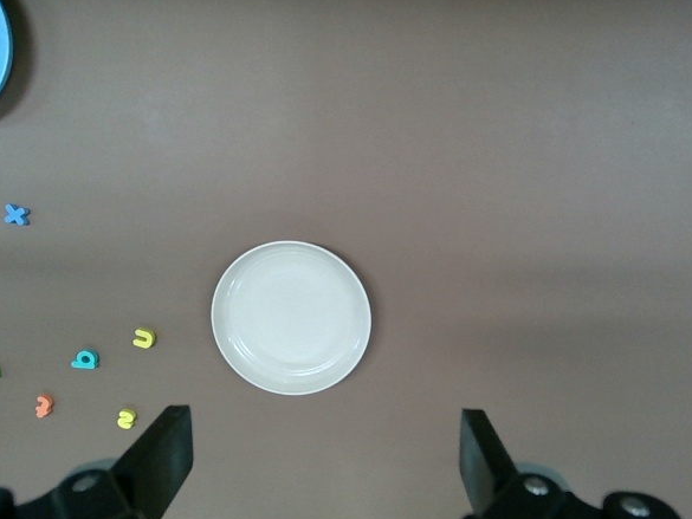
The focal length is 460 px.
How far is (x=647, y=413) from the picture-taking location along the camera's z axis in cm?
58.3

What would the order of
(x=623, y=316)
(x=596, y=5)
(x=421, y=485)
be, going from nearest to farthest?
(x=596, y=5), (x=623, y=316), (x=421, y=485)

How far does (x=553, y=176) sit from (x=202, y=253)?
44.3 cm

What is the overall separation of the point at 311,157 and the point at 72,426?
50.1 cm

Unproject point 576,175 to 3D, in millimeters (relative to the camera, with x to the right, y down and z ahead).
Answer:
(277, -101, 536)

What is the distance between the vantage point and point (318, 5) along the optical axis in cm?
52.3

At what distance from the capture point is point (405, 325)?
0.59 meters

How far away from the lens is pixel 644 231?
1.779 ft

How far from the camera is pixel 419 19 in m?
0.52

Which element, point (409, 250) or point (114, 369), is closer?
point (409, 250)

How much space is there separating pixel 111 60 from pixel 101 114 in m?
0.07

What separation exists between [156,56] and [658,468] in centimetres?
82.9

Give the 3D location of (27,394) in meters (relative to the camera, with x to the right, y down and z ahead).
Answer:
(-0.439, 0.186, 0.644)

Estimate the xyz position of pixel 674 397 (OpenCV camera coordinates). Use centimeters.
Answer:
(42.6, 17.9, 57.6)

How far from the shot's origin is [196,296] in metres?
0.60

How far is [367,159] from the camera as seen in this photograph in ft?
1.81

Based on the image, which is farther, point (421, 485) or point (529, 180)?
point (421, 485)

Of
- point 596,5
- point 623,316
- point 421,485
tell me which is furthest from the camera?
point 421,485

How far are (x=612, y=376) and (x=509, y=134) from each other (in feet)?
1.11

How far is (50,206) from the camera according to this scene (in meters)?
0.59

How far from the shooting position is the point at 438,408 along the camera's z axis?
603mm

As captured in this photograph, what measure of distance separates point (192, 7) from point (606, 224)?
558 millimetres

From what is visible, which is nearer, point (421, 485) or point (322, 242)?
point (322, 242)
